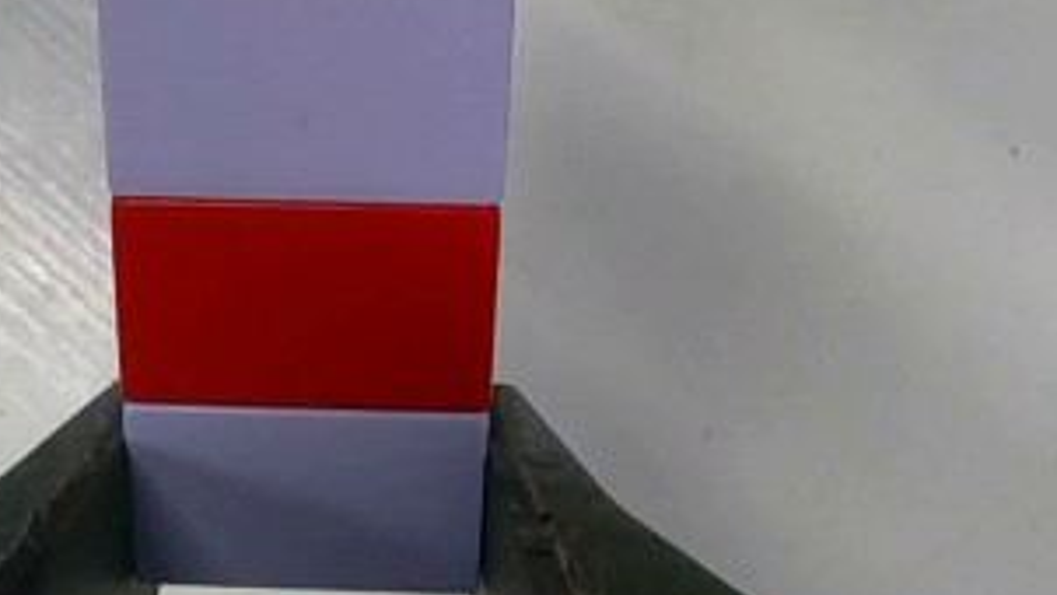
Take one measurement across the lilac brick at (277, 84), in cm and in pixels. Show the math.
Physical span: about 3.3 cm
Edge pixels: (103, 84), (509, 84)
Apparent span = 509 - 103 = 406 px
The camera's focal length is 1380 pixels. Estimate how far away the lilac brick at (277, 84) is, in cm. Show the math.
Depth = focal length * physical span / apparent span = 1380 * 3.3 / 406 = 11.2 cm
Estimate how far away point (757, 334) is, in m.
0.239
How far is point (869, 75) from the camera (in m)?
0.235
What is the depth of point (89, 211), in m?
0.246
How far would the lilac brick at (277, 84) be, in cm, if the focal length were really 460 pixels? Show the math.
Depth = focal length * physical span / apparent span = 460 * 3.3 / 406 = 3.7 cm
